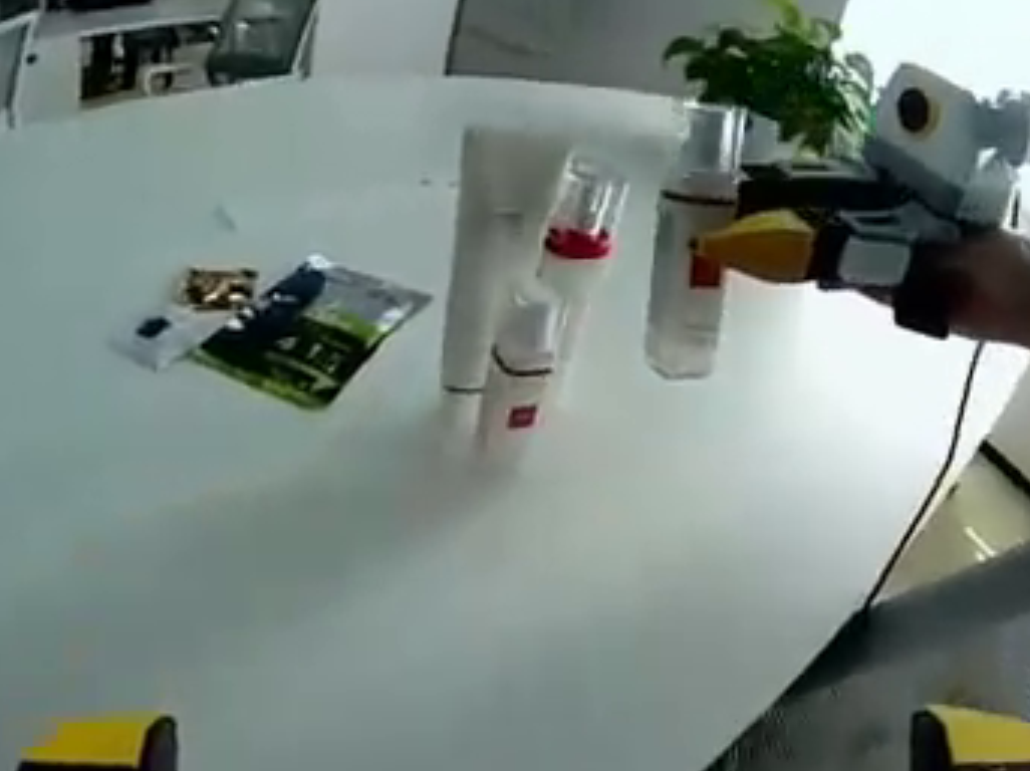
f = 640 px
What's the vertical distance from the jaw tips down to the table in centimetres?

14.9 cm

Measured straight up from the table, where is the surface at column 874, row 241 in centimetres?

20.3 cm

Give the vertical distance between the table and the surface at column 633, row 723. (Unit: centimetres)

0.0 cm

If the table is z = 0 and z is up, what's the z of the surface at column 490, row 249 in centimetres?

12.5 cm

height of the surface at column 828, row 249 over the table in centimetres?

19.3 cm

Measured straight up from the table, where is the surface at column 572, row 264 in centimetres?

11.6 cm

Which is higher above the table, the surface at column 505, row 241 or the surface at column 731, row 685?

The surface at column 505, row 241

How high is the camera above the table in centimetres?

26.7 cm

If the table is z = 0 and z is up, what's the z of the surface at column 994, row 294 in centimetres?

19.8 cm

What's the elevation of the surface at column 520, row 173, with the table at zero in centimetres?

16.6 cm

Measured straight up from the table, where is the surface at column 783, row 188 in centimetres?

19.8 cm

